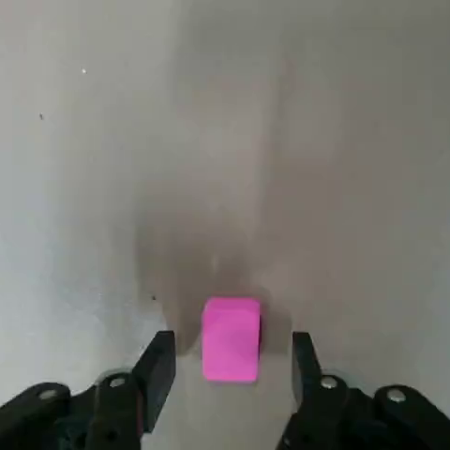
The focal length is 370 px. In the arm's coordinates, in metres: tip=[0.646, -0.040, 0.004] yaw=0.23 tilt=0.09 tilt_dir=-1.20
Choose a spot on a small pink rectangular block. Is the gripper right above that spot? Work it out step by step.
Small pink rectangular block: pixel (230, 319)
Where the gripper would land: (234, 348)
Offset right in the picture ≈ -0.001 m
Offset up in the picture ≈ 0.017 m
Picture right, in the arm's axes = (cos(yaw), sin(yaw)) = (cos(0.23), sin(0.23)) = (0.974, 0.228)
Picture up, in the arm's axes = (-sin(yaw), cos(yaw)) = (-0.228, 0.974)
Move = offset right × picture right + offset up × picture up = -0.001 × (0.974, 0.228) + 0.017 × (-0.228, 0.974) = (-0.005, 0.016) m
New position = tip + move = (0.646, -0.040) + (-0.005, 0.016) = (0.641, -0.024) m
Length of the move = √((-0.005)² + 0.016²) = 0.017 m
Lined up (within 0.02 m)? 0.017 < 0.02, so yes
